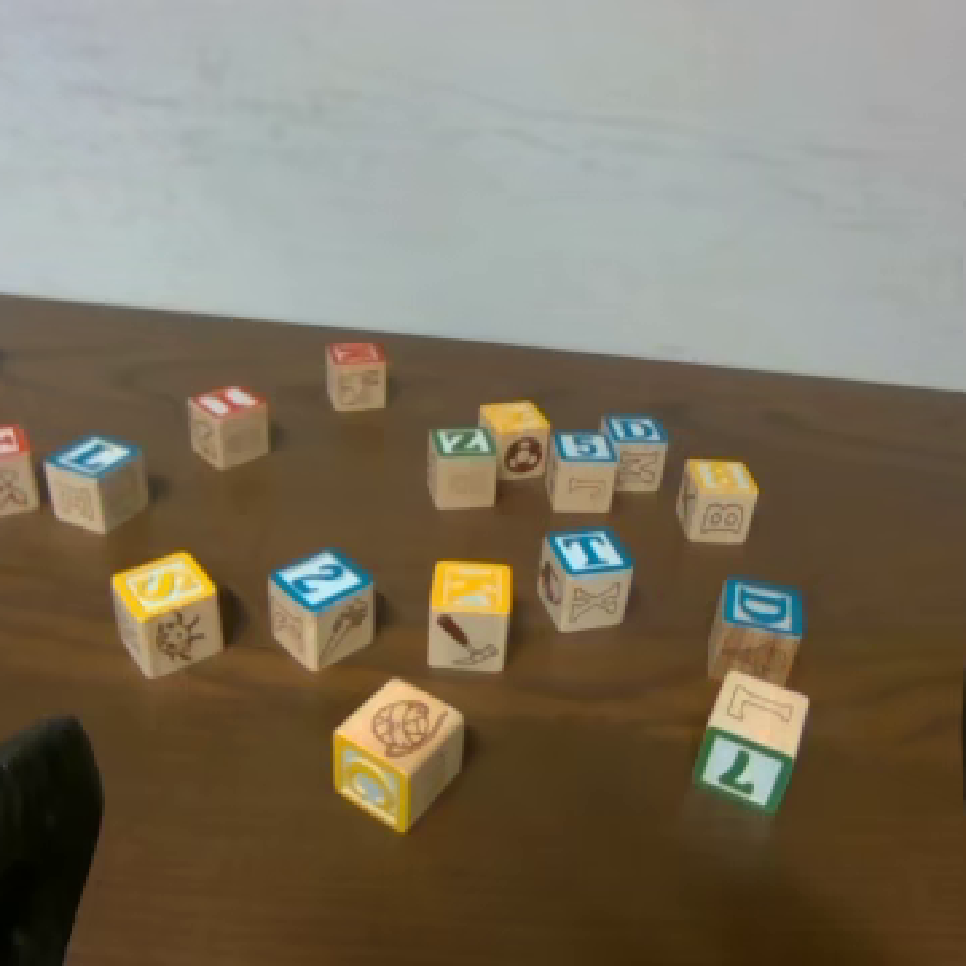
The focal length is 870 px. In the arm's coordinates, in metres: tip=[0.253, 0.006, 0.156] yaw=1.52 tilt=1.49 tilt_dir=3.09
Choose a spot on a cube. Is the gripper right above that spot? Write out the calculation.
Cube: at (401, 736)
Going straight down, the gripper lands: below the picture
Gap right in the picture ≈ -0.032 m
Gap up in the picture ≈ 0.132 m
Picture right, in the arm's axes = (cos(yaw), sin(yaw)) = (cos(1.52), sin(1.52)) = (0.051, 0.999)
Picture up, in the arm's axes = (-sin(yaw), cos(yaw)) = (-0.999, 0.051)
Move = gap right × picture right + gap up × picture up = -0.032 × (0.051, 0.999) + 0.132 × (-0.999, 0.051) = (-0.134, -0.025) m
Goal = tip + move = (0.253, 0.006) + (-0.134, -0.025) = (0.119, -0.019) m
Distance to move = √((-0.134)² + (-0.025)²) = 0.136 m
Lined up (within 0.02 m)? 0.136 ≥ 0.02, so no
